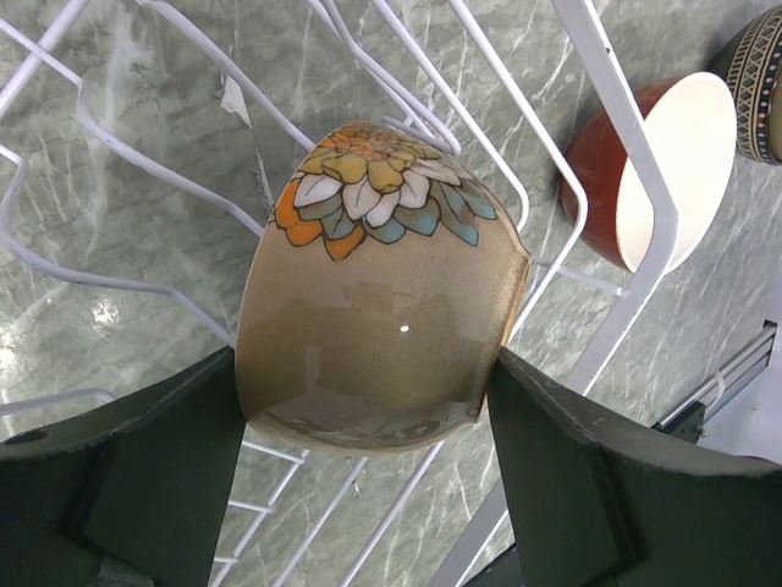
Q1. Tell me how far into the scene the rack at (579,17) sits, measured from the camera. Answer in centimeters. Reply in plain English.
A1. The depth is 12.5 cm.

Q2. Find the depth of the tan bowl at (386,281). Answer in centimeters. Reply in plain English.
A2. Close to 11.2 cm.

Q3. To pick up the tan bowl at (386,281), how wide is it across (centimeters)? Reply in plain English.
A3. Close to 6.8 cm.

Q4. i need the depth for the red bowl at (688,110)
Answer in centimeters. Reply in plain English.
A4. That's 28.7 cm.

